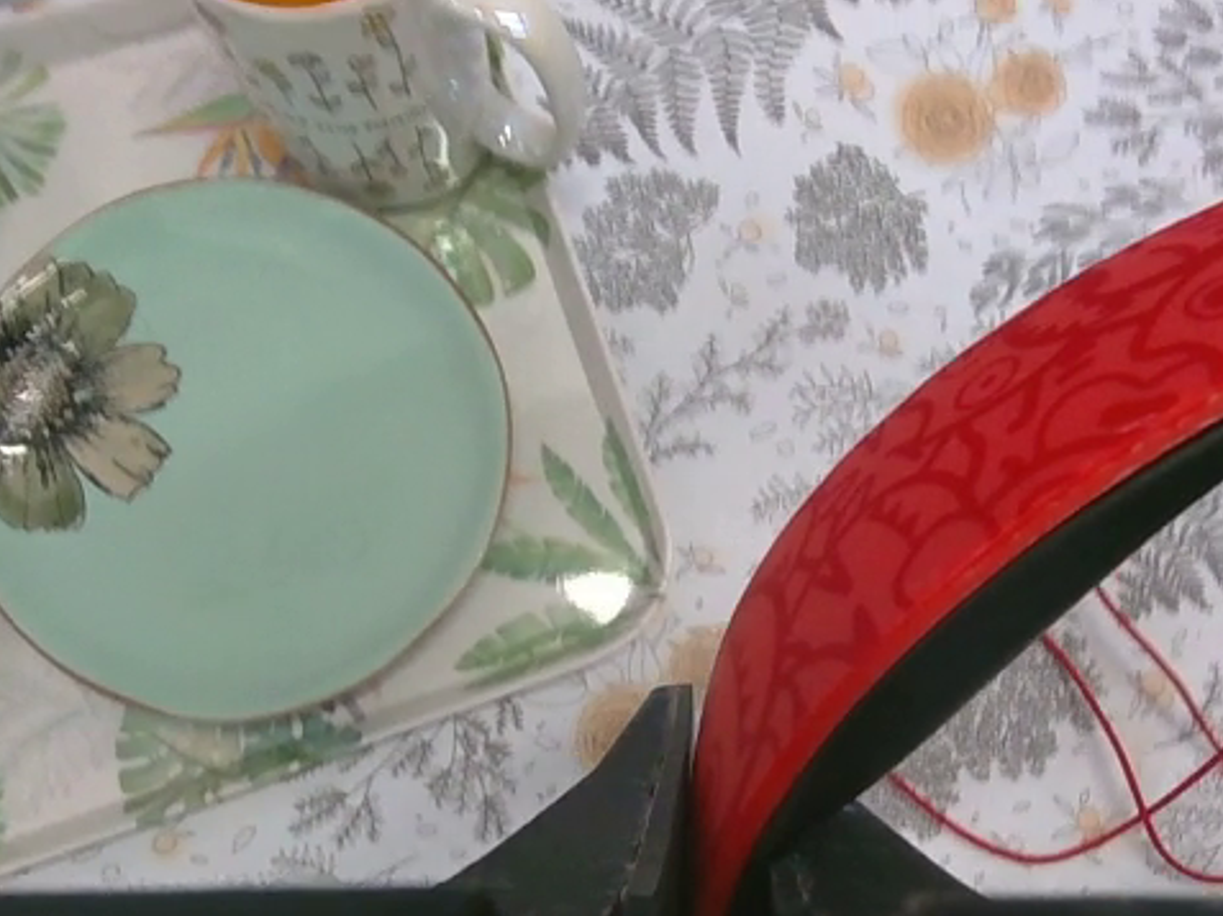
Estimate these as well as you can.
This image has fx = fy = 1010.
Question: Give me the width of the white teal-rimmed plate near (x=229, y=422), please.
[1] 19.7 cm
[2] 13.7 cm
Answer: 1

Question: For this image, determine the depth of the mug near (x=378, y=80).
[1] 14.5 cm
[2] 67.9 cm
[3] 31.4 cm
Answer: 3

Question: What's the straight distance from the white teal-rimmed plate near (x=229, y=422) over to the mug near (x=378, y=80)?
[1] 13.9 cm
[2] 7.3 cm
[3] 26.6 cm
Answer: 1

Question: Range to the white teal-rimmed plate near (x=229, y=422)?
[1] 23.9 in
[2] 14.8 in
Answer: 2

